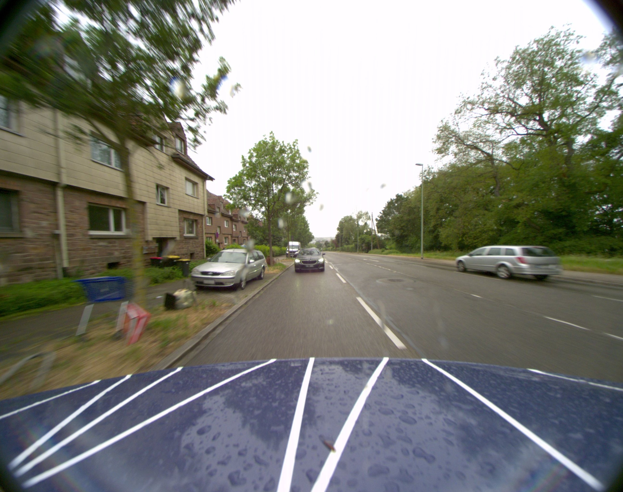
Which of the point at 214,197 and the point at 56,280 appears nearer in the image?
the point at 56,280

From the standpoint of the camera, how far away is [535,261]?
26.8 feet

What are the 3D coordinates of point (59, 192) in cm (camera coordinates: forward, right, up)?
(698, -810, 179)

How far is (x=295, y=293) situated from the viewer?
25.6 ft

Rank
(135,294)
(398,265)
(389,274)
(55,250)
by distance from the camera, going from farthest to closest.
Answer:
(398,265), (389,274), (55,250), (135,294)

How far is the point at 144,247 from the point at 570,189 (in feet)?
106

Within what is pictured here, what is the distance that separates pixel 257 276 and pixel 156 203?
23.8 ft

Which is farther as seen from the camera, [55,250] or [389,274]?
[389,274]

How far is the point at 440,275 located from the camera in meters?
11.9

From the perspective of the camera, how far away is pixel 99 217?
34.8 feet

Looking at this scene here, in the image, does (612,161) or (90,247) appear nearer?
(90,247)

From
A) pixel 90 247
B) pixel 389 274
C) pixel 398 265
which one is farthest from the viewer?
pixel 398 265

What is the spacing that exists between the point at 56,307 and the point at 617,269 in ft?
74.0

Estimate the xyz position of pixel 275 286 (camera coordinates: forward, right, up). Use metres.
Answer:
(9.52, -1.63, -1.66)

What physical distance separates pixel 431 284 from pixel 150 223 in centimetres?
1335

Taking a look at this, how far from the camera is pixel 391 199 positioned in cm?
5516

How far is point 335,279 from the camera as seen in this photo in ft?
36.4

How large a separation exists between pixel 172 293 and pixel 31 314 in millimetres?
3123

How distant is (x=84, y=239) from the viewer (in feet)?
25.8

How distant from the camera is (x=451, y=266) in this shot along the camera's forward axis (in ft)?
58.0

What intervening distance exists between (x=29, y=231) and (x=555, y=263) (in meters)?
17.0

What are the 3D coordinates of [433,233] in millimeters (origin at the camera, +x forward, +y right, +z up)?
(37631, 20756, 2517)

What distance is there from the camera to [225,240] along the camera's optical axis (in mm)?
33804
